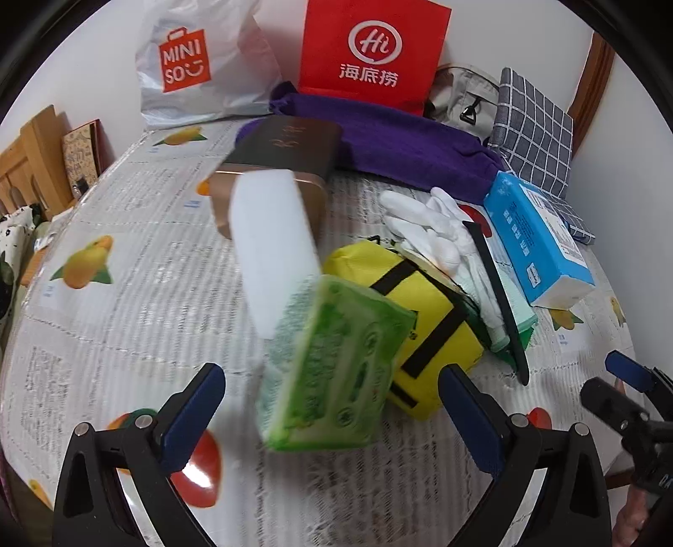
The z-distance from the camera to the spot at pixel (408, 143) is 34.4cm.
From the camera's viewpoint, the closer of the spot at pixel (347, 144) and the spot at pixel (407, 398) is the spot at pixel (407, 398).
In camera coordinates, the spot at pixel (259, 305) has a depth of 11.7cm.
